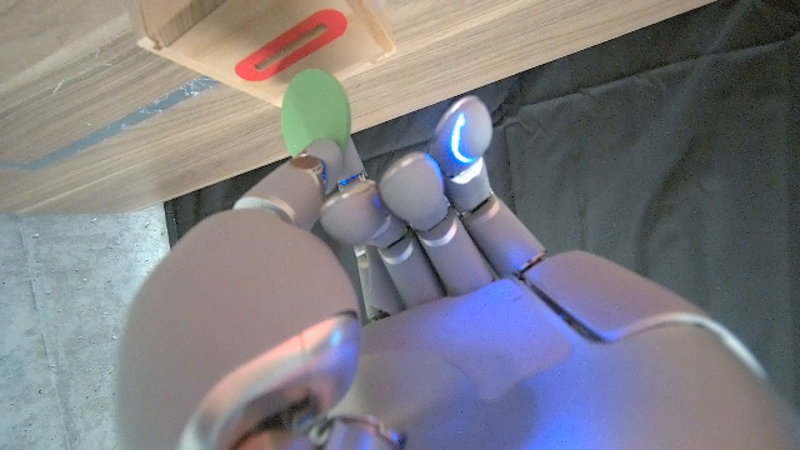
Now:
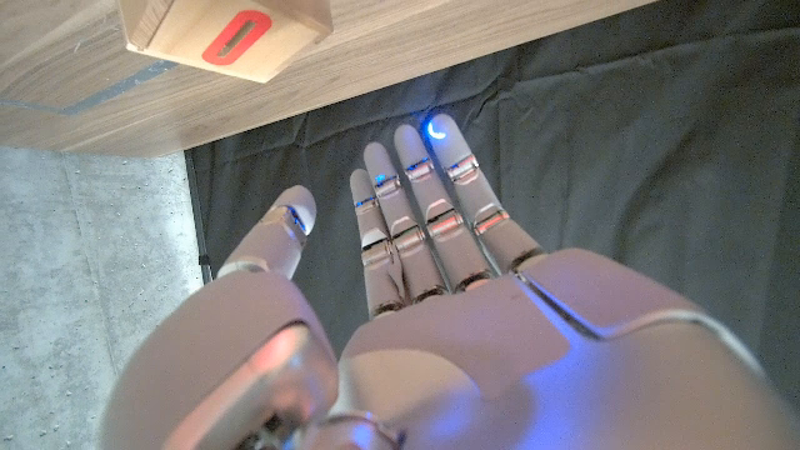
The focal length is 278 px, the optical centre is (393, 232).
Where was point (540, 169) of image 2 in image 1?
[554, 189]
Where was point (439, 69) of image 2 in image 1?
[443, 99]
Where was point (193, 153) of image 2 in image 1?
[174, 204]
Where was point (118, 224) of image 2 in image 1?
[84, 291]
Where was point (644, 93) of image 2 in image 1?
[644, 109]
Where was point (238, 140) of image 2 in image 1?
[229, 185]
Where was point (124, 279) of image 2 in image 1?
[90, 357]
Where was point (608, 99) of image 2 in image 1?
[611, 117]
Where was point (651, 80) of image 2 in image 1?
[649, 97]
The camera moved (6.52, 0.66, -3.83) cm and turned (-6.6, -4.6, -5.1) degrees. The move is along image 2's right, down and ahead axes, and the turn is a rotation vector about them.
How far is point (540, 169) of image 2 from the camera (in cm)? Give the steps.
Same point in image 1: (554, 189)
Lens distortion: small
Without the rotation = (554, 189) rotated by (6.6, 4.6, 5.1) degrees = (594, 169)
Parallax in x = 594 - 540 = 54 px
Pixels from centre = 594 - 393 = 201 px
Depth = (focal length · move right - pixels from centre · move ahead) / parallax = (278 · 6.52 - 201 · (-3.83)) / 54 = (1812.56 - (-769.83)) / 54 = 2582.39 / 54 = 47.8 cm
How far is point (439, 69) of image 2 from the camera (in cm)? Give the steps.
Same point in image 1: (443, 99)
Lens distortion: small, but non-square pixels can throw off triangulation
Depth by eye ≈ 48.5 cm
